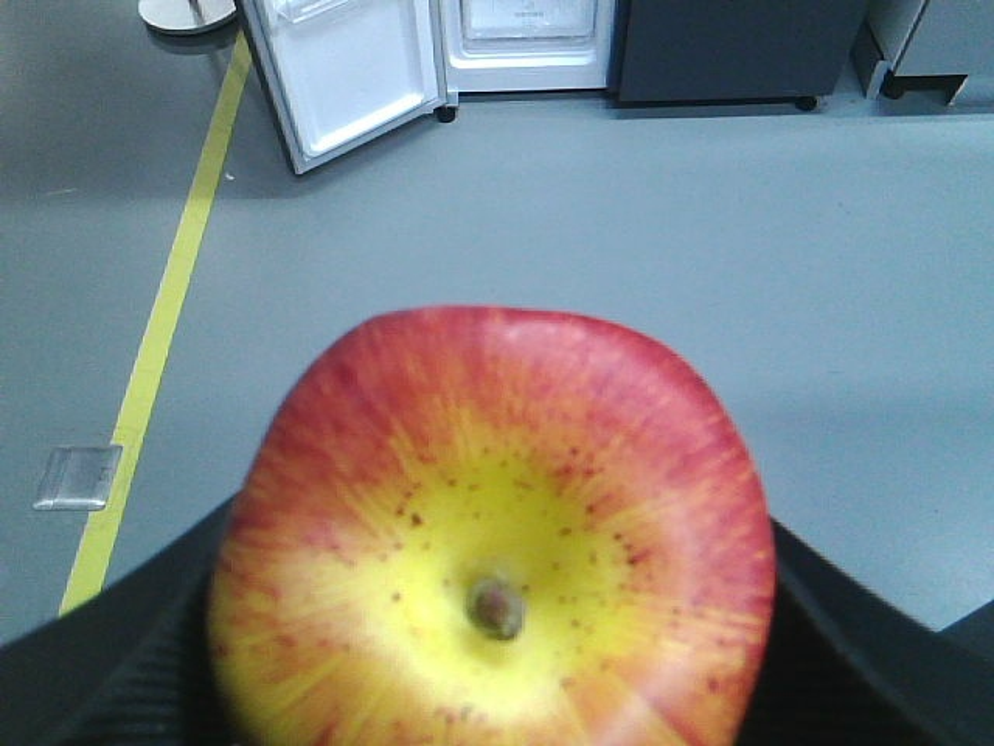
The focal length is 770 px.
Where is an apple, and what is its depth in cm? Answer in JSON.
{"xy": [499, 536], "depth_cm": 8.8}
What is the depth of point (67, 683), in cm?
6.7
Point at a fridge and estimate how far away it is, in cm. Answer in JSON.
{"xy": [350, 69], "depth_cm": 150.7}
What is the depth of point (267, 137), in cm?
175.6
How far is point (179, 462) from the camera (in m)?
1.290
